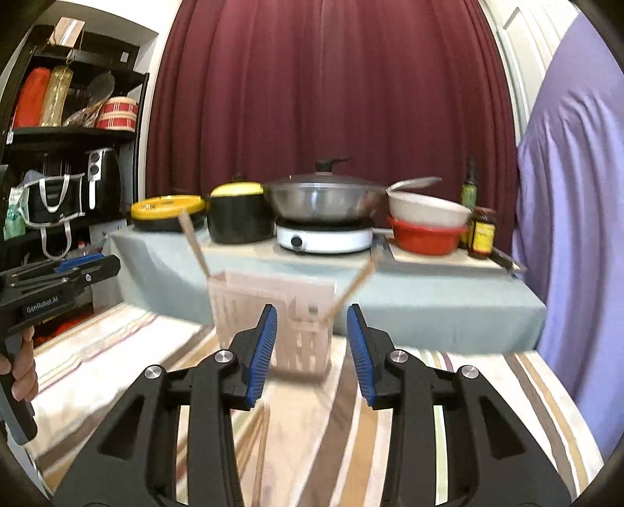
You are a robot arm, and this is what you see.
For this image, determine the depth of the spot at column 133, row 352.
32.9 cm
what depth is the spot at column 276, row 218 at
62.5 cm
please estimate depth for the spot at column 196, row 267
56.7 cm
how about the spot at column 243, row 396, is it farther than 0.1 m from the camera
no
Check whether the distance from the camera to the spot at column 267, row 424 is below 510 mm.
yes
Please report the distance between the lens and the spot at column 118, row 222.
86.6 cm
